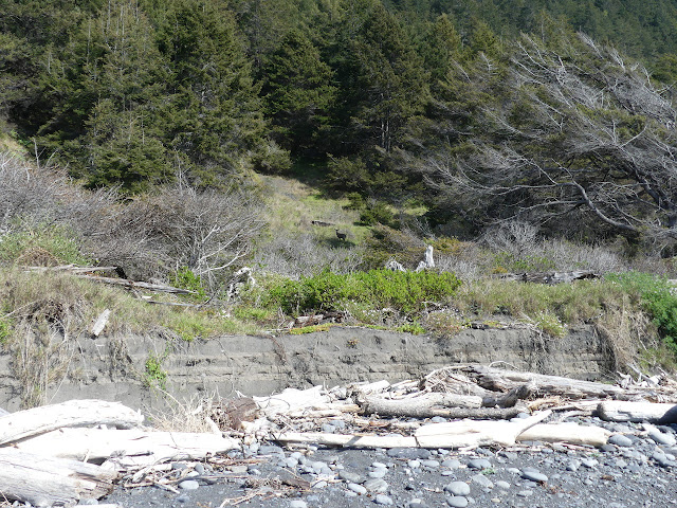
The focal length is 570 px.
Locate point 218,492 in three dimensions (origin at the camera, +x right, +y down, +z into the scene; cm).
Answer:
(-103, 205, 493)

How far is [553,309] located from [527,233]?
9.89m

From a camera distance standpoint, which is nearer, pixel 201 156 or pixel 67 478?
pixel 67 478

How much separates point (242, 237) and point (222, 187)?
12.9 m

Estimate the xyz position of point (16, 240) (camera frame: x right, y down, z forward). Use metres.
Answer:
(-5.00, -0.21, 8.91)

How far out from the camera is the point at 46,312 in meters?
7.32

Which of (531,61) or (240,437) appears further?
(531,61)

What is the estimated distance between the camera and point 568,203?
2289 centimetres

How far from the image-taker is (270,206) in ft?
96.1

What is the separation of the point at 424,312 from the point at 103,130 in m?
20.1

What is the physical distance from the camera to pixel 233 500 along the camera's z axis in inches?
188

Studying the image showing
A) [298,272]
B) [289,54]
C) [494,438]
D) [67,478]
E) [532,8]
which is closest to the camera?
[67,478]

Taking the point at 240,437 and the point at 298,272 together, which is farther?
the point at 298,272

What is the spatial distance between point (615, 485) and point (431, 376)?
10.6ft

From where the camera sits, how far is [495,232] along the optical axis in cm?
2255

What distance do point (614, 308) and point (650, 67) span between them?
31074 mm

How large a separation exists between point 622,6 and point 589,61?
4600 cm

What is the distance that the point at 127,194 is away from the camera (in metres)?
20.5

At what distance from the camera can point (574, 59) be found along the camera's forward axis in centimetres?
2497

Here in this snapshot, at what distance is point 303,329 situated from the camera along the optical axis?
28.9 feet

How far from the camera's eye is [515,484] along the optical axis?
522 cm

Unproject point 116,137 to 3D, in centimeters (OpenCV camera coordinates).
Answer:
(-936, -494, 2422)

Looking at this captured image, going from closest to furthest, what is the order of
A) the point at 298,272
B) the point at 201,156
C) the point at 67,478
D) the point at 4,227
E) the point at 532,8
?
the point at 67,478 → the point at 4,227 → the point at 298,272 → the point at 201,156 → the point at 532,8
